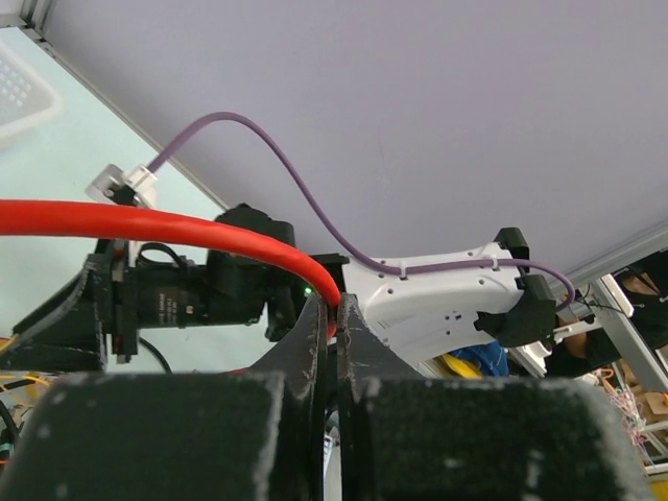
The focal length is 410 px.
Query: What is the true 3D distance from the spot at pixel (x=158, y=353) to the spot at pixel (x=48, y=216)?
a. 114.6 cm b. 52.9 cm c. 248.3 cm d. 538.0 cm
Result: b. 52.9 cm
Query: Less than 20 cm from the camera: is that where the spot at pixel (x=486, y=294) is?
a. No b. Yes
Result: a. No
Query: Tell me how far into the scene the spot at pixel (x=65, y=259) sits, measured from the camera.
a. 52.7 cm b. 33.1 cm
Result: a. 52.7 cm
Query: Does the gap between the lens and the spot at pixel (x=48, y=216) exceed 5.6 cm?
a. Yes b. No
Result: a. Yes
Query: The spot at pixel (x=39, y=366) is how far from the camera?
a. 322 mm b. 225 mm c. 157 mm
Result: a. 322 mm
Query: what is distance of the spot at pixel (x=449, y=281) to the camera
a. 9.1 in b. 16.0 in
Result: b. 16.0 in
